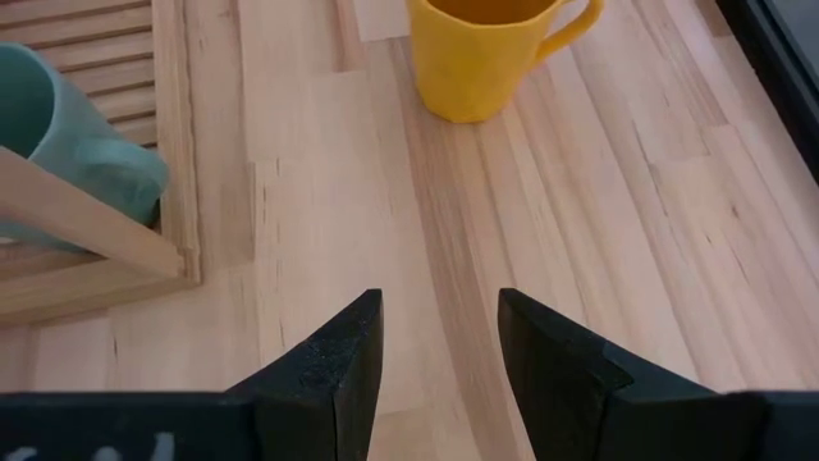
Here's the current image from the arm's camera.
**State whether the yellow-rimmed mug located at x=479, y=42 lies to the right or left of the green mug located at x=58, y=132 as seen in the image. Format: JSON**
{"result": "right"}

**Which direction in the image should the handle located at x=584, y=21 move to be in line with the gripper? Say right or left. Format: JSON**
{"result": "left"}

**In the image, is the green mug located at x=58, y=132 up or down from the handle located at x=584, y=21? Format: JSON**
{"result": "down"}

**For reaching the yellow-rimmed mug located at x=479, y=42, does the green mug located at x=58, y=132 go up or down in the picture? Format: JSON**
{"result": "up"}

